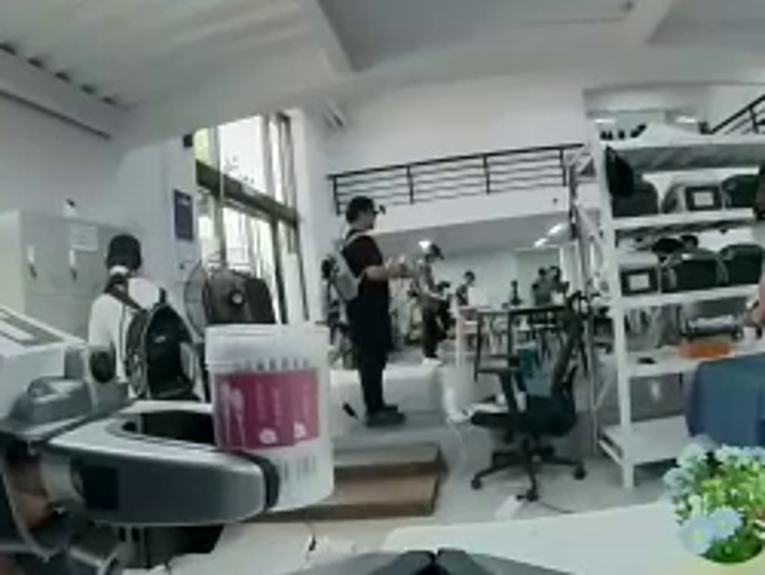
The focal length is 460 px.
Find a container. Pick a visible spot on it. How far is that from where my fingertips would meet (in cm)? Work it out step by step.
Where the fingertips would meet: at (419, 540), depth ~ 10.7 cm
Container: at (267, 414), depth ~ 17.9 cm
Ahead = object depth - fingertip depth = 17.9 - 10.7 = 7.2 cm
Right of the fingertips ~ -6.7 cm
Down from the fingertips ~ -1.6 cm
Total distance = sqrt(ahead**2 + right**2 + down**2) = sqrt(7.2**2 + (-6.7)**2 + (-1.6)**2) = 10.0 cm
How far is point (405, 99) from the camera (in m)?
4.90
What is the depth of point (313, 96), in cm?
285.9
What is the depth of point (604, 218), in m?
2.26
